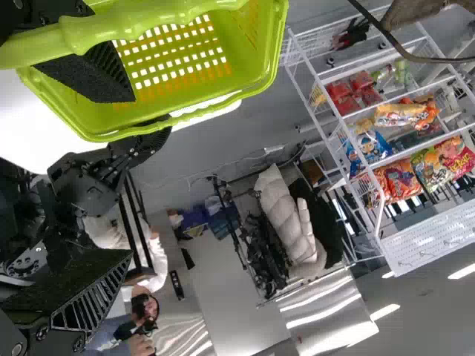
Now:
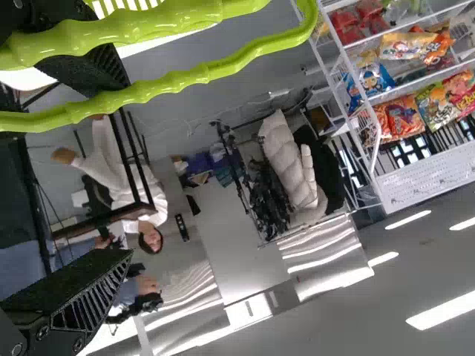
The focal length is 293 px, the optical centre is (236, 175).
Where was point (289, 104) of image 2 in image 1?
[284, 158]
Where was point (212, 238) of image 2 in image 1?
[207, 294]
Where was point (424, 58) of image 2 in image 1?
[415, 125]
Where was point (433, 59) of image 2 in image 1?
[423, 125]
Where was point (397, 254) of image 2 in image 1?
[398, 306]
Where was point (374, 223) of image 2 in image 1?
[371, 272]
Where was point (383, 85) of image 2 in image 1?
[380, 150]
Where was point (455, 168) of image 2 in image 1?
[456, 229]
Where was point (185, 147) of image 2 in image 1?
[180, 201]
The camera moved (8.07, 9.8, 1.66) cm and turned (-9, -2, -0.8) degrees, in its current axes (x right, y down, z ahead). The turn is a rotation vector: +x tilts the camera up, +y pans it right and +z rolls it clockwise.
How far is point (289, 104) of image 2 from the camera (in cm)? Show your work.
Same point in image 1: (284, 158)
Lens distortion: small
With the camera's turn undone = (284, 158) rotated by (9, 2, 0.8) degrees = (296, 112)
Shift in y = 112 - 104 = 8 px, too small to triangulate
Depth ≈ 370.7 cm
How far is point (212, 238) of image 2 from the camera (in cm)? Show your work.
Same point in image 1: (207, 294)
Lens distortion: small
With the camera's turn undone = (207, 294) rotated by (9, 2, 0.8) degrees = (217, 243)
Shift in x = 217 - 212 = 5 px, too small to triangulate
Depth ≈ 490.7 cm
